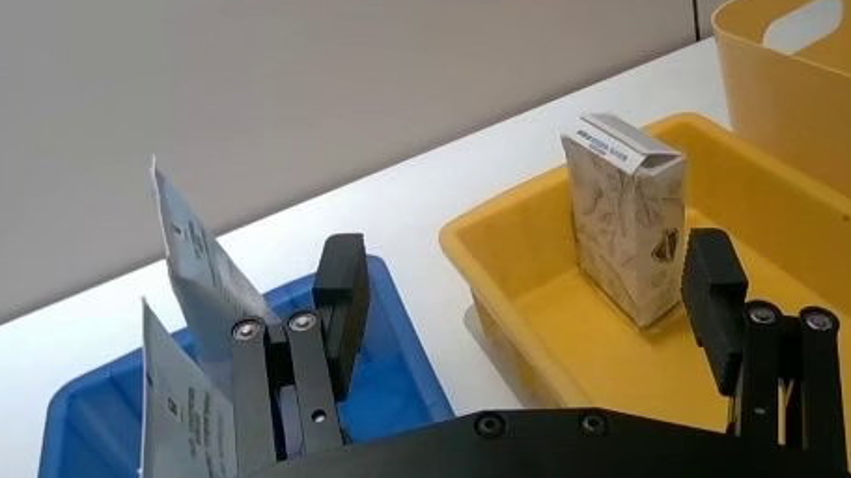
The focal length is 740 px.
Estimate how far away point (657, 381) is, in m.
0.379
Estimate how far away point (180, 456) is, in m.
0.201
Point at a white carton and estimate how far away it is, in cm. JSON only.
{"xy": [624, 176], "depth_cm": 36.7}
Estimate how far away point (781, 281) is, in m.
0.414
